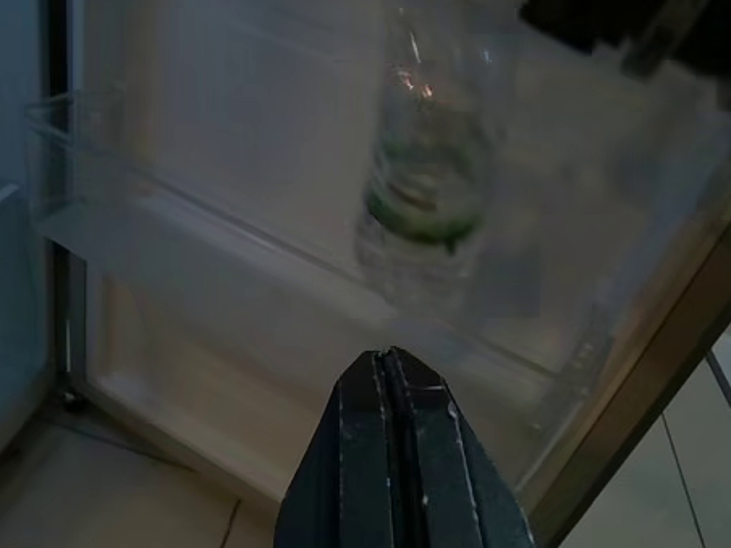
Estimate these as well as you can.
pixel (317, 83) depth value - 446 millimetres
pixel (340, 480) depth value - 74 millimetres
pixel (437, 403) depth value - 85 millimetres
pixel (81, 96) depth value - 484 millimetres
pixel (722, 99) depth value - 217 millimetres
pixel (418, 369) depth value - 92 millimetres
